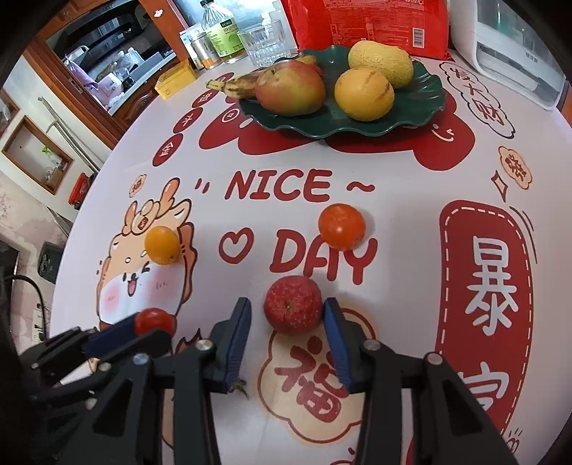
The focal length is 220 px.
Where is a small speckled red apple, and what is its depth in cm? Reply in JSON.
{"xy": [293, 304], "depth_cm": 10.7}
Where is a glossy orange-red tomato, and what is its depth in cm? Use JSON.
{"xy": [341, 226], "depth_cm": 12.2}
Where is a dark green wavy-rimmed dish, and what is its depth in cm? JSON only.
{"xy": [425, 104], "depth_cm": 14.7}
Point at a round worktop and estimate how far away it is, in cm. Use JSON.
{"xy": [393, 172], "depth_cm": 14.9}
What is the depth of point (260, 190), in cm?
17.6
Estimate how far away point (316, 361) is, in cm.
11.7
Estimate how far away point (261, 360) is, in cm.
12.6
